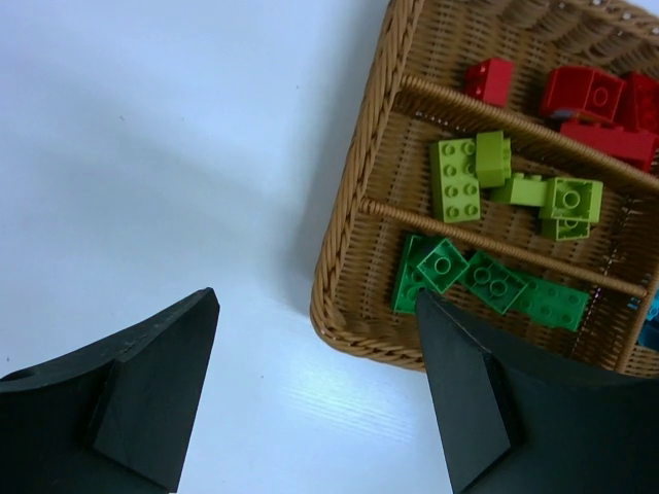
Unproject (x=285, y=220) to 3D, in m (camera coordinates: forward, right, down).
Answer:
(0.325, -0.038, -0.021)

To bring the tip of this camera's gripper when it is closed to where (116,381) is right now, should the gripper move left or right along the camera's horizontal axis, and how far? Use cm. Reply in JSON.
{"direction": "left", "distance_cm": 3.7}

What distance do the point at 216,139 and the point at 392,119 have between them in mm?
139

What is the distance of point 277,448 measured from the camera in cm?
35.7

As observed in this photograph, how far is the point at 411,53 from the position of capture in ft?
1.031

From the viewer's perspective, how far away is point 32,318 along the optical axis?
305 millimetres

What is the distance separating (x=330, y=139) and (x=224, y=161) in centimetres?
8.4

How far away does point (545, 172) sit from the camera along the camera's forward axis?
348mm

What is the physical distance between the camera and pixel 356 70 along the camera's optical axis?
315mm

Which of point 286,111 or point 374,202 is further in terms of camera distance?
point 286,111

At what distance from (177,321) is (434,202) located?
0.844ft

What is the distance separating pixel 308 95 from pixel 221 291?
6.69 inches

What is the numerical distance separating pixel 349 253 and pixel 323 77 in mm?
140

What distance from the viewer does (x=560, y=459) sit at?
0.201 feet

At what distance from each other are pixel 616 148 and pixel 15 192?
17.56 inches

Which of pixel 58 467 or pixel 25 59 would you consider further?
pixel 25 59

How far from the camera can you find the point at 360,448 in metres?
0.370

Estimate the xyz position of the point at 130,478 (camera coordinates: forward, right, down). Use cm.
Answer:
(8.6, -4.4, 5.0)

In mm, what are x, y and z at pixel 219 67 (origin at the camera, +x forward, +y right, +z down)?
(298, -84, -134)

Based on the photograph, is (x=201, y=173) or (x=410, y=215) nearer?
(x=410, y=215)

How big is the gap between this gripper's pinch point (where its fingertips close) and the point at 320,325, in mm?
134

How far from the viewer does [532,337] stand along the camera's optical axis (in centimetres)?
37.6

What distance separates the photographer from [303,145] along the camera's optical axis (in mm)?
318

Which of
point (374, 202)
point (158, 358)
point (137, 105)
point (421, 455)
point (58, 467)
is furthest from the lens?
point (421, 455)

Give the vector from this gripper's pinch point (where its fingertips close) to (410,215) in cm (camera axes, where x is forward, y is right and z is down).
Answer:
(12.7, 5.9, -4.0)

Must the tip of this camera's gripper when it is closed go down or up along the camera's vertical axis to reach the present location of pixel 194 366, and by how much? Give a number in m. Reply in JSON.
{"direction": "down", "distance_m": 0.019}

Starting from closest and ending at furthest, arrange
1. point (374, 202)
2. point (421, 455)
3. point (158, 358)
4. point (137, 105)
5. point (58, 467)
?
point (58, 467) → point (158, 358) → point (374, 202) → point (137, 105) → point (421, 455)
